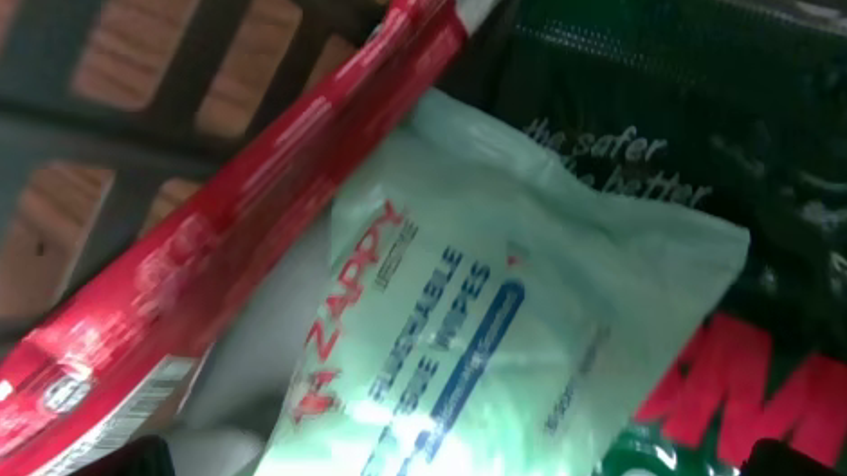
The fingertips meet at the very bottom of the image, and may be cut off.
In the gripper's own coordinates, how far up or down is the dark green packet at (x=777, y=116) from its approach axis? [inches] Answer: 2in up
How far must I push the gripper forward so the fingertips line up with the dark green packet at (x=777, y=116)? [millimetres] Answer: 52mm
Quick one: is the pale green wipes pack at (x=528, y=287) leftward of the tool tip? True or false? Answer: false
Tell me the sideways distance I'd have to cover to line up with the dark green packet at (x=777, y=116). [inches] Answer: 3in to the right
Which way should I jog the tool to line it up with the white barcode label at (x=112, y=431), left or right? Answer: left
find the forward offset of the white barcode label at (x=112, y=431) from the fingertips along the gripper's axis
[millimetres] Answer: 12mm
